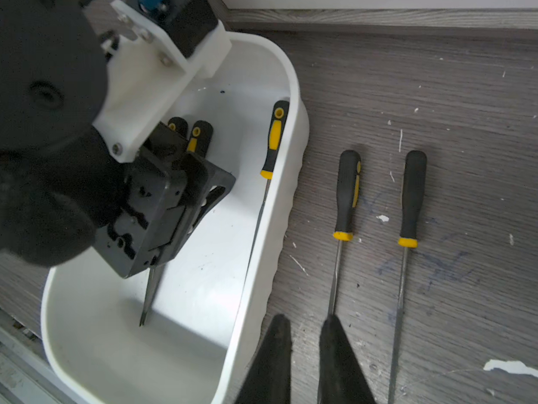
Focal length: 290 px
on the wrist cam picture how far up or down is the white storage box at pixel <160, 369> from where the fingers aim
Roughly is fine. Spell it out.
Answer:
Down: fourteen centimetres
